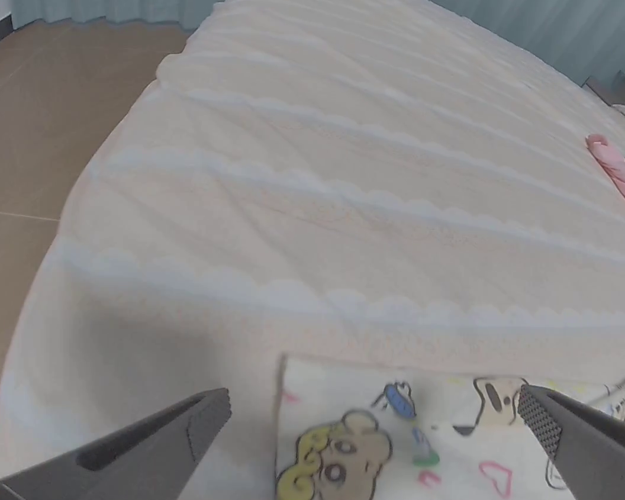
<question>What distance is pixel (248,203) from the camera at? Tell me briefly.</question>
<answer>From the viewpoint of this photo, pixel (248,203) is 17.2 centimeters away.</answer>
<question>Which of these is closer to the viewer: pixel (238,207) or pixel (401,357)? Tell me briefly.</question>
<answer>Between pixel (238,207) and pixel (401,357), the one that comes first in depth is pixel (401,357).</answer>
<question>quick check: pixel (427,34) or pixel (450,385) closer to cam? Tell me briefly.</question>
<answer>In the comparison between pixel (427,34) and pixel (450,385), the closer to the camera is pixel (450,385).</answer>
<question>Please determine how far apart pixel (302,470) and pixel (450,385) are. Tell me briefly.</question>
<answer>The Euclidean distance from pixel (302,470) to pixel (450,385) measures 7.9 centimeters.</answer>
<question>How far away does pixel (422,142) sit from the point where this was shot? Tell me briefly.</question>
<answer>From the viewpoint of this photo, pixel (422,142) is 24.5 centimeters away.</answer>
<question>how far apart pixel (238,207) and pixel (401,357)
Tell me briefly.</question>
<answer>distance from pixel (238,207) to pixel (401,357) is roughly 11.5 centimeters</answer>
